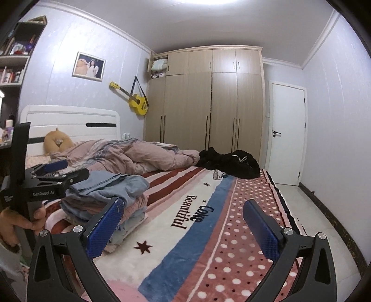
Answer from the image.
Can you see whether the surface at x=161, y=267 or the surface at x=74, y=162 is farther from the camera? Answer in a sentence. Of the surface at x=161, y=267 and the surface at x=74, y=162, the one sitting further away is the surface at x=74, y=162.
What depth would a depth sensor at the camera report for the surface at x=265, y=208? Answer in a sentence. From the lens, the surface at x=265, y=208 is about 21.7 inches away.
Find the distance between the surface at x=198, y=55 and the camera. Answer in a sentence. From the lens, the surface at x=198, y=55 is about 81.6 inches away.
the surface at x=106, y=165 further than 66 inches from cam no
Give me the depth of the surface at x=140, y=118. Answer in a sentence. Along the camera's viewing axis, the surface at x=140, y=118 is 102.0 inches out.
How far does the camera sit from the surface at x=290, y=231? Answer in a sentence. The z-distance from the camera to the surface at x=290, y=231 is 2.4 inches.
